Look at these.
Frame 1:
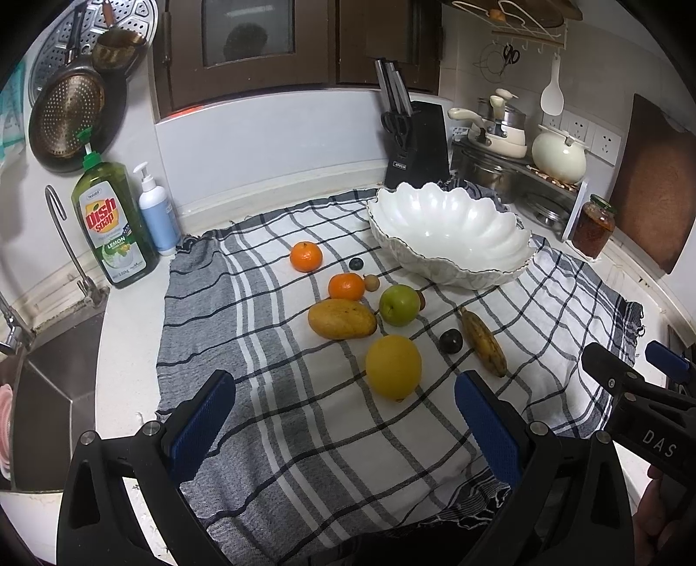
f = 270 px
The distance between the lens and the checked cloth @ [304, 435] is 0.224 m.
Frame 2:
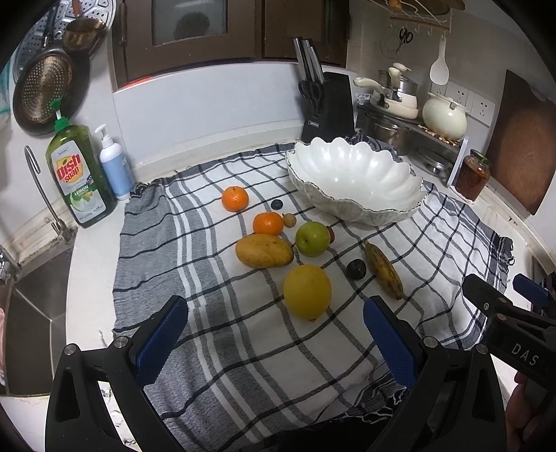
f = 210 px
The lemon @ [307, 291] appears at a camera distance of 0.219 m.
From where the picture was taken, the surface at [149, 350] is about 0.064 m away.
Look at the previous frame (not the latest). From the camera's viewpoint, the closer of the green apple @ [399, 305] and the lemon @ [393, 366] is the lemon.
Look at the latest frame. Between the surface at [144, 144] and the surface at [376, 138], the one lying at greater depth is the surface at [376, 138].
